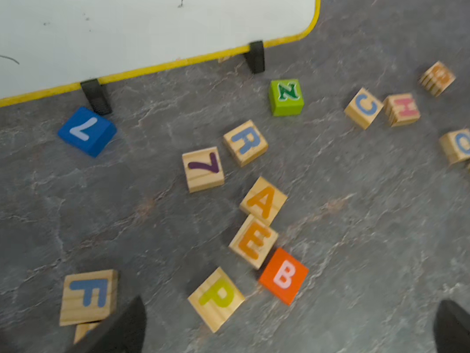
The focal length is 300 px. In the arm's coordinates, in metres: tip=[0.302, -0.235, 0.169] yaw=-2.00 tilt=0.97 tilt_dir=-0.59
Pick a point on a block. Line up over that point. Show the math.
Block: at (217, 297)
Spot straight below the gripper: (234, 317)
Gap right in the image ≈ -0.014 m
Gap up in the image ≈ 0.012 m
Image right, in the arm's axes = (cos(yaw), sin(yaw)) = (cos(-2.00), sin(-2.00)) = (-0.416, -0.909)
Image up, in the arm's axes = (-sin(yaw), cos(yaw)) = (0.909, -0.416)
Move = gap right × image right + gap up × image up = -0.014 × (-0.416, -0.909) + 0.012 × (0.909, -0.416) = (0.017, 0.008) m
New position = tip + move = (0.302, -0.235) + (0.017, 0.008) = (0.319, -0.227) m
Distance to move = √(0.017² + 0.008²) = 0.019 m
Lined up already (within 0.02 m)? 0.019 < 0.02, so yes
